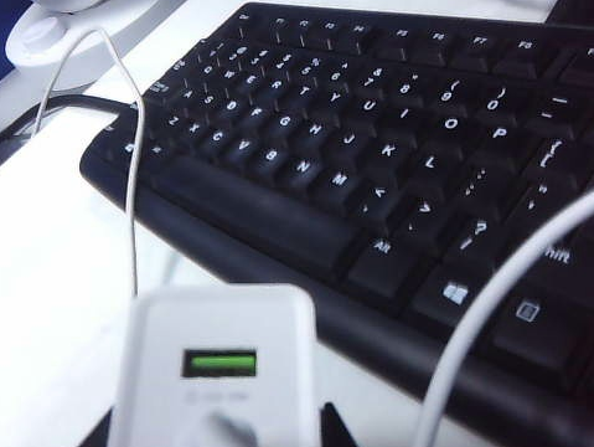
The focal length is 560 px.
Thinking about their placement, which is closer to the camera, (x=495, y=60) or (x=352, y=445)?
(x=352, y=445)

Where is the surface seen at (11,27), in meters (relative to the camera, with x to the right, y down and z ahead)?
(-0.296, -0.203, 0.570)

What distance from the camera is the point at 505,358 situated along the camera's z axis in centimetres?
14.6

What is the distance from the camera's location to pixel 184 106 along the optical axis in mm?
288

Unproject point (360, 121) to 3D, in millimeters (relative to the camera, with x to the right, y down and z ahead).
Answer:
(25, -41, 225)

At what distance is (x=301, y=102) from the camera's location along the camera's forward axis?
0.817 ft

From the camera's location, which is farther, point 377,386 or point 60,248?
point 60,248

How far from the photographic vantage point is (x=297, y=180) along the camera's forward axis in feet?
0.712

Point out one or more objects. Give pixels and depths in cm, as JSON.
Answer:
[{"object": "charger", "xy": [215, 391], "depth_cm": 8.9}]

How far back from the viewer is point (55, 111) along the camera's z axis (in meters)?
0.440

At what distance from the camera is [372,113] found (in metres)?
0.225

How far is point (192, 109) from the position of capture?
28.2cm

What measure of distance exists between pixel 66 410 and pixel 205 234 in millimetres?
98

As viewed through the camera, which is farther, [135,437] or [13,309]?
[13,309]

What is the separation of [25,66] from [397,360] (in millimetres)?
457

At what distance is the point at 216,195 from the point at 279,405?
0.151m

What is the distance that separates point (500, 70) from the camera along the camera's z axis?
0.214 m
